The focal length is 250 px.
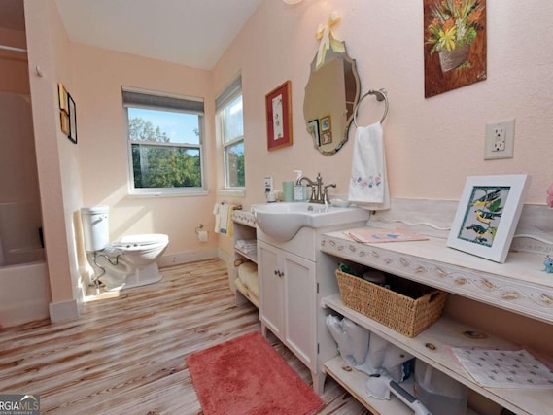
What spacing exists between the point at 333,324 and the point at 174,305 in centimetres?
158

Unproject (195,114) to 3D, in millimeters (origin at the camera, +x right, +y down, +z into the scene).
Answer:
(-1058, -1239, 3399)

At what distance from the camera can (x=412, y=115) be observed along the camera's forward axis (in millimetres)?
1078

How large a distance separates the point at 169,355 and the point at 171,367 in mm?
120

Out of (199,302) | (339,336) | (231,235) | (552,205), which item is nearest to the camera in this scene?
(552,205)

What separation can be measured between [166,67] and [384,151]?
3.05 m

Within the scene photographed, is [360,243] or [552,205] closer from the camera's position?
[552,205]

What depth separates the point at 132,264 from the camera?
263 cm

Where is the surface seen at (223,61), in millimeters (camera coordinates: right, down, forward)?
(-620, -1723, 3009)

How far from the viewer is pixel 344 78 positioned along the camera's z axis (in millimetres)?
1380

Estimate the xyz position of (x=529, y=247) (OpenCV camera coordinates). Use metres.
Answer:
(0.80, 0.13, 0.76)

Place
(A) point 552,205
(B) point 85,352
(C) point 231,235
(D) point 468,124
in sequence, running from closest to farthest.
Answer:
1. (A) point 552,205
2. (D) point 468,124
3. (B) point 85,352
4. (C) point 231,235

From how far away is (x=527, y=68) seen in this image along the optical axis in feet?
2.45

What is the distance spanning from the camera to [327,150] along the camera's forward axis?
1.55 m

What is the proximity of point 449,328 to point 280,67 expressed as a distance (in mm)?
1964

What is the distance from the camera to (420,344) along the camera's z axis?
83 centimetres

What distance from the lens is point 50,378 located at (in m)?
1.42

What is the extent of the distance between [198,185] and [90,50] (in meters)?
1.80

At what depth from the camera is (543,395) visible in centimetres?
61

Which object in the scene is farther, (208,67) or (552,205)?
(208,67)

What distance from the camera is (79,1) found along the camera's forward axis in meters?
2.13

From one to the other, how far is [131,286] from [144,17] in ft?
8.36

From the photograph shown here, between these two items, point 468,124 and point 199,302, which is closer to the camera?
point 468,124
